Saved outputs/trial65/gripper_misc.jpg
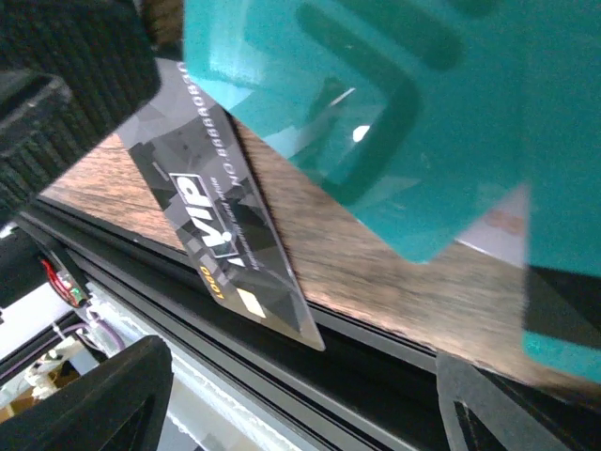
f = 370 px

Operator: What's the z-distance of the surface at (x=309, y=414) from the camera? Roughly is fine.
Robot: roughly 142mm
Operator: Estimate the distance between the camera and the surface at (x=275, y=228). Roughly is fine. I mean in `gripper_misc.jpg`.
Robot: roughly 85mm
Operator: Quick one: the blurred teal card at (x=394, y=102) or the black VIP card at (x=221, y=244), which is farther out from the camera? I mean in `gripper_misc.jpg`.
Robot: the black VIP card
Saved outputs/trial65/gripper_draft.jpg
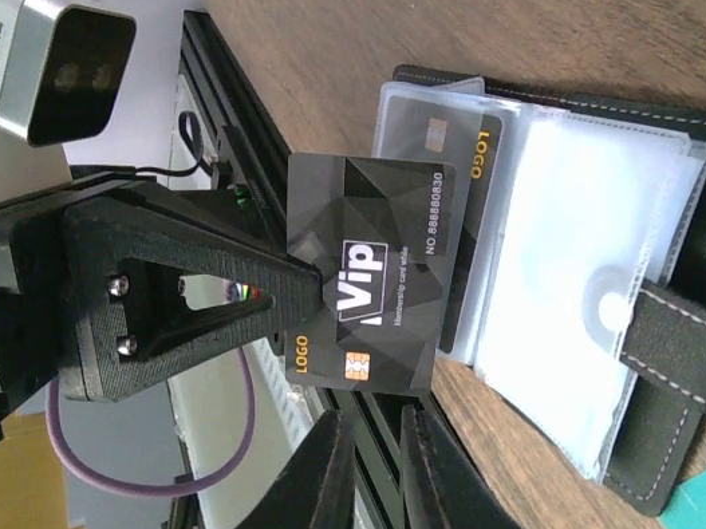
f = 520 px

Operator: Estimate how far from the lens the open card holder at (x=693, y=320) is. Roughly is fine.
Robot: roughly 111mm
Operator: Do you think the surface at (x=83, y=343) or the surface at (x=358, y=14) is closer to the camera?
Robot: the surface at (x=83, y=343)
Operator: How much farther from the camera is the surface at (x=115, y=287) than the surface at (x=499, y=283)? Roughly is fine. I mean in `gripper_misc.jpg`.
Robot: roughly 212mm
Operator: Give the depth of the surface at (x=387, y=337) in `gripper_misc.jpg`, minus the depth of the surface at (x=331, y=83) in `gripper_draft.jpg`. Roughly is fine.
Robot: -169mm
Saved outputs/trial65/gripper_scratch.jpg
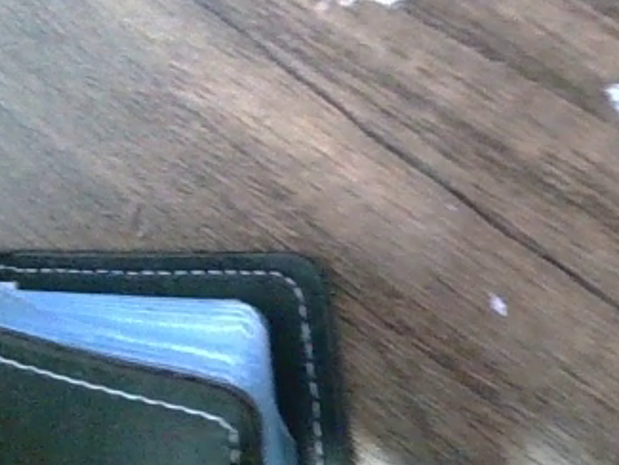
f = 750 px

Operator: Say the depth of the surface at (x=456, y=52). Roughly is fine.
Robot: roughly 91mm
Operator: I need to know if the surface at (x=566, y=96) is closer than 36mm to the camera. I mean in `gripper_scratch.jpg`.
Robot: no
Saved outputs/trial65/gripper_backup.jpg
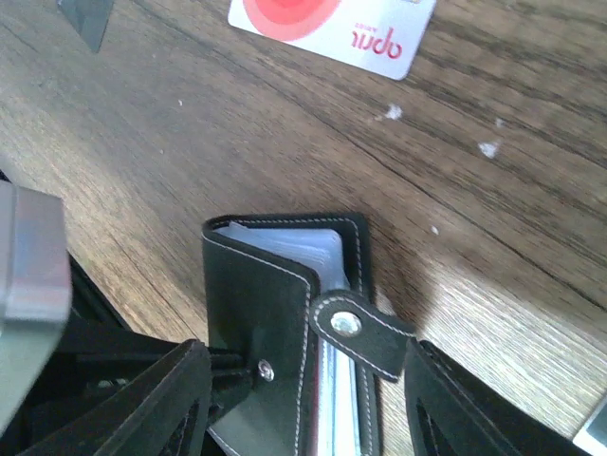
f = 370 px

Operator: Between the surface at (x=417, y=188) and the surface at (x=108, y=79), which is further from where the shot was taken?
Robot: the surface at (x=108, y=79)
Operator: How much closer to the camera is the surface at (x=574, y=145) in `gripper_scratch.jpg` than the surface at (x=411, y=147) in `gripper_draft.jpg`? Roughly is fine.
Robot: 106mm
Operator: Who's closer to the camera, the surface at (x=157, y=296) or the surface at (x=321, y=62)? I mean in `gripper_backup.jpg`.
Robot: the surface at (x=321, y=62)
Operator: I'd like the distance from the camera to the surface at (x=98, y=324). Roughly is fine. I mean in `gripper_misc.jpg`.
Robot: roughly 437mm
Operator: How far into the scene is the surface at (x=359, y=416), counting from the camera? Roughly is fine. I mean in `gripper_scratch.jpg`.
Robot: roughly 109mm
